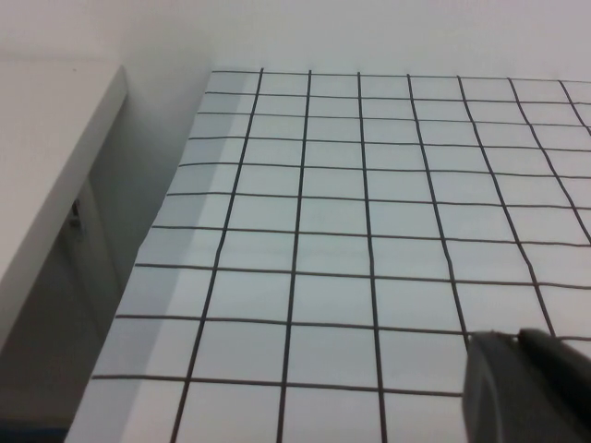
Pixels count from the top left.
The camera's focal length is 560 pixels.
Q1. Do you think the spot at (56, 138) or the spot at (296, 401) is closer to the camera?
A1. the spot at (296, 401)

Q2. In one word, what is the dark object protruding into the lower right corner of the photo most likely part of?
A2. Gripper

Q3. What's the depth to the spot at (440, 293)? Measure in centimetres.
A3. 36.5 cm

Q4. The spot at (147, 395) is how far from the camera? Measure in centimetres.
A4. 30.1 cm

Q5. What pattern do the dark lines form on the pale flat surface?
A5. A grid pattern

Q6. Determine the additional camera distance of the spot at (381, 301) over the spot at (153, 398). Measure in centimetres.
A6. 5.8 cm

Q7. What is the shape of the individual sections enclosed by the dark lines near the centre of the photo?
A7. The sections are four-sided and roughly rectangular.

